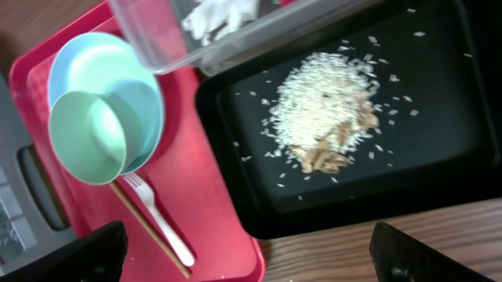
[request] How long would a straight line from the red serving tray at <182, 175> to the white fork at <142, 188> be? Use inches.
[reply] I get 2.6 in.
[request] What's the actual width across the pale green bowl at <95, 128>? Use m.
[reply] Something like 0.118 m.
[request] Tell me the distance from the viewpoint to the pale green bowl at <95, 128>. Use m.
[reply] Roughly 0.360 m from the viewpoint.
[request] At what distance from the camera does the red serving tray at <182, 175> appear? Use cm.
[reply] It's 34.1 cm away.
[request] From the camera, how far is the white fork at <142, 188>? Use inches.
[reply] Estimated at 14.0 in.
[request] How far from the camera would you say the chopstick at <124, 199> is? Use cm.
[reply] It's 36.8 cm away.
